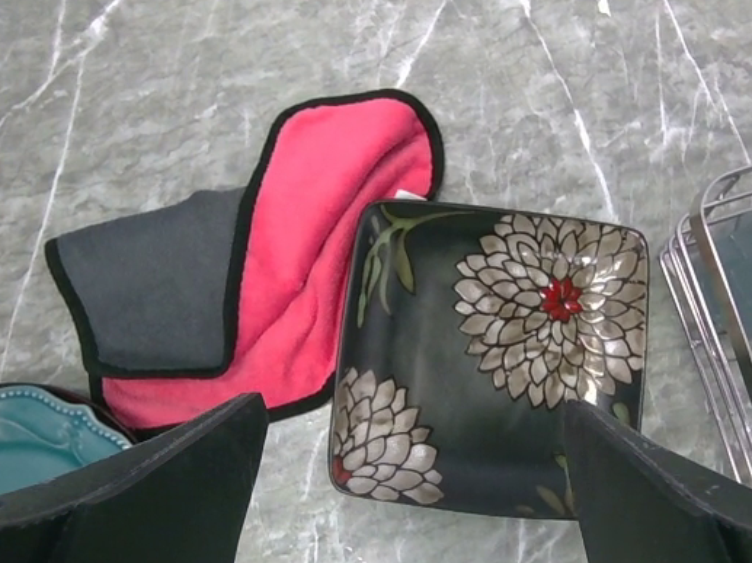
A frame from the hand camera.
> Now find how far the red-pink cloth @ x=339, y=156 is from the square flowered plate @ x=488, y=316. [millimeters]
143
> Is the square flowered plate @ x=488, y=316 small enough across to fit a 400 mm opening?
yep
